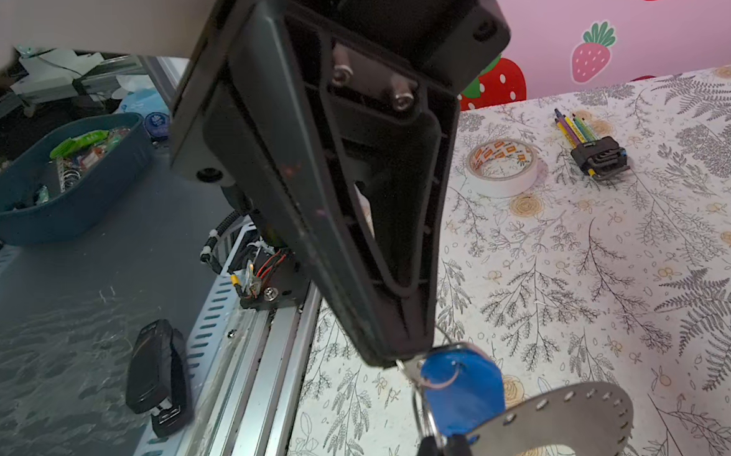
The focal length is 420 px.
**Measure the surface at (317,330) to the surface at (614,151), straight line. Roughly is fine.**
15 inches

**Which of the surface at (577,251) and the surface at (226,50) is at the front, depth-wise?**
the surface at (226,50)

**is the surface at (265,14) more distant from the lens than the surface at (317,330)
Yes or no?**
no

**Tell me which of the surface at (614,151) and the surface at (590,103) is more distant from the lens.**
the surface at (590,103)

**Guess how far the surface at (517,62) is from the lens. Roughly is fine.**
26 inches

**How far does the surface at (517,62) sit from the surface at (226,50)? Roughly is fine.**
26 inches

